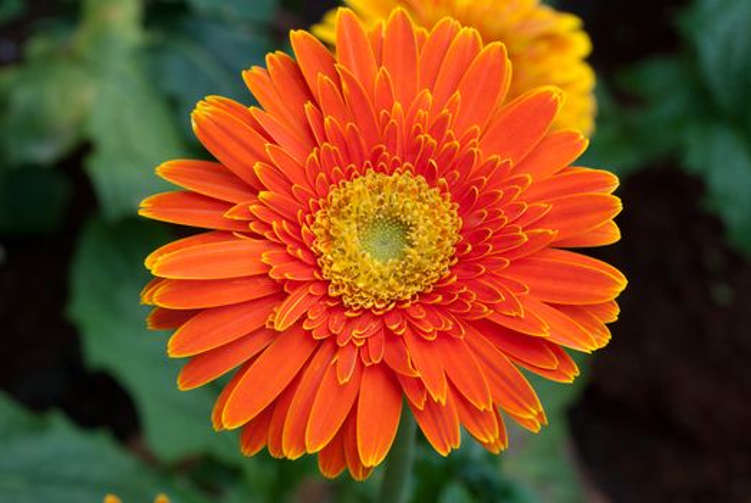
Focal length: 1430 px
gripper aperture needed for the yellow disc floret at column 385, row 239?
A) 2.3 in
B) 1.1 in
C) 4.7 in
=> B
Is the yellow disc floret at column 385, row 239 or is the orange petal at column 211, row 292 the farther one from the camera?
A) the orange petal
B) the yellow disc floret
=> B
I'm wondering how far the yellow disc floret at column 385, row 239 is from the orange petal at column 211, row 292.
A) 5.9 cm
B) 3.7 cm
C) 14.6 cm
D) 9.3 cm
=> A
